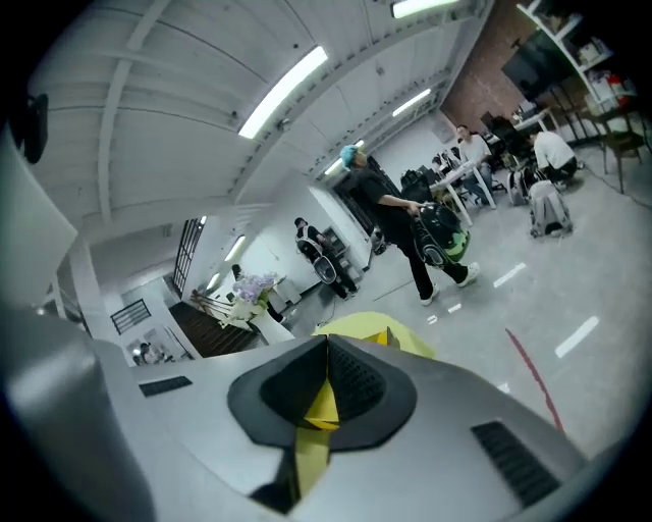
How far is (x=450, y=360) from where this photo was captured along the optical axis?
2.387ft

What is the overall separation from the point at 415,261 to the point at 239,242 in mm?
4136

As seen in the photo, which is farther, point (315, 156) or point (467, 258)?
point (315, 156)

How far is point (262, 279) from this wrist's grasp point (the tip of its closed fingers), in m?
0.445

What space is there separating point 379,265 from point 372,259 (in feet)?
2.529

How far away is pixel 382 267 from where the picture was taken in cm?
302.1

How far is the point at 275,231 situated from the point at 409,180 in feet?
10.884

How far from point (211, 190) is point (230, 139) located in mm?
979

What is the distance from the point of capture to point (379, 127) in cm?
340.1

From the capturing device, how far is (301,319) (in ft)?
8.533

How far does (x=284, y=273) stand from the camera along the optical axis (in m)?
4.249

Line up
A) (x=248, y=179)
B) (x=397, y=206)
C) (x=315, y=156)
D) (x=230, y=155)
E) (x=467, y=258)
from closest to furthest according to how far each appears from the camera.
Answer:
(x=397, y=206)
(x=467, y=258)
(x=230, y=155)
(x=248, y=179)
(x=315, y=156)

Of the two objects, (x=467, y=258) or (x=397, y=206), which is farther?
(x=467, y=258)

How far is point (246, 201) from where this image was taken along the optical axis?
3.002 m

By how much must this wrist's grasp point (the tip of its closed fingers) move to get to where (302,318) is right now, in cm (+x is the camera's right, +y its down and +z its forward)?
(-45.9, 98.7, 252.5)

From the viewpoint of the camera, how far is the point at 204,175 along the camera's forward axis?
1.741m

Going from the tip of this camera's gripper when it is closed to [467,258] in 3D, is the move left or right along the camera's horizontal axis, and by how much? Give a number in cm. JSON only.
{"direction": "right", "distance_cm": 154.4}

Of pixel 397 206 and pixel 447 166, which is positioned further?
pixel 447 166

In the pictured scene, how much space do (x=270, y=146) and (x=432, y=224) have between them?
8.028 ft

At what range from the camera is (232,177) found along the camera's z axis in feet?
7.344

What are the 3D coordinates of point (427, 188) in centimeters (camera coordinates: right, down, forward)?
(157.9, -115.4, 207.0)

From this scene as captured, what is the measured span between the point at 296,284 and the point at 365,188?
3.577 metres

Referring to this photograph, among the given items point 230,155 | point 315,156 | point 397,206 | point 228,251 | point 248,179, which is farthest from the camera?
point 228,251

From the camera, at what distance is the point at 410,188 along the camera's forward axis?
211.5 cm

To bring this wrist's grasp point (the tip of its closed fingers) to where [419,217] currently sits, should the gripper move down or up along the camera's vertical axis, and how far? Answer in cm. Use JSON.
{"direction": "up", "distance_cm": 34.0}

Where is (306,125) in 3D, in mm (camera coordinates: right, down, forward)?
(-392, -2398, 2211)

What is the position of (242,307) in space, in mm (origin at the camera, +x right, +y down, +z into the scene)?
(-311, 171, 507)
